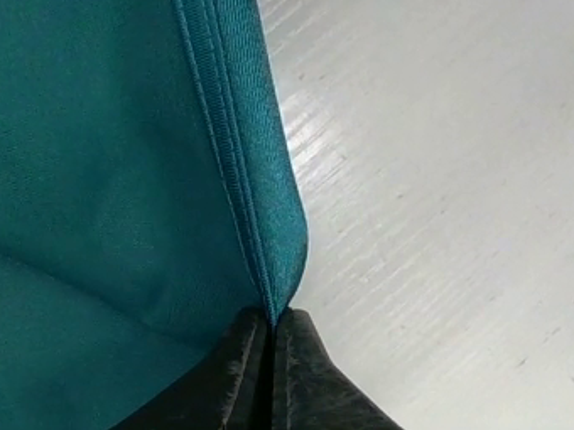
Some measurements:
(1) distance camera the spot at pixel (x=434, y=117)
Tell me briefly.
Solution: Approximately 19.6 cm.
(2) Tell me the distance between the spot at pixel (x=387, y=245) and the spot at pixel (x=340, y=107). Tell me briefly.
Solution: I get 4.4 cm.
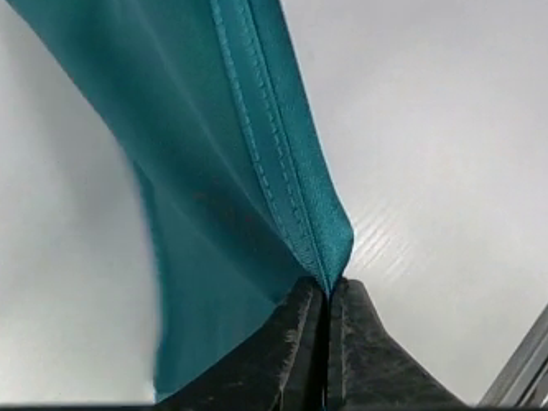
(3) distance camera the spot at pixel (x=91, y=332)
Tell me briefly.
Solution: Approximately 35.2 cm.
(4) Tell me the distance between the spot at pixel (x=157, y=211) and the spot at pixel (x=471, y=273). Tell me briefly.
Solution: I get 20.9 cm.
